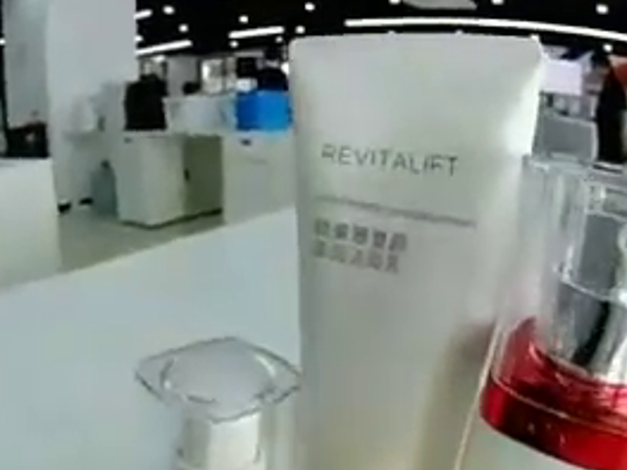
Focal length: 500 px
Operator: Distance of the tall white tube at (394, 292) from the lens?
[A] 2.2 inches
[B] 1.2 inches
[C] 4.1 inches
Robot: [C]
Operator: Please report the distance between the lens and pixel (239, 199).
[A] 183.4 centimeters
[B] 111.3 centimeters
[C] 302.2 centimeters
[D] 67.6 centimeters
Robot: [C]
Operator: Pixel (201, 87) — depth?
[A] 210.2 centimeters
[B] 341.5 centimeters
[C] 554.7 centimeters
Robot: [C]
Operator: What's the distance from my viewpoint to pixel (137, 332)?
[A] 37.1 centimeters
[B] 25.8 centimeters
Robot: [A]
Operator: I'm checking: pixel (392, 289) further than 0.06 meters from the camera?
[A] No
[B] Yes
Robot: [B]
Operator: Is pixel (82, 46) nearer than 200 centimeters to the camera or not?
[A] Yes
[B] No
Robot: [B]
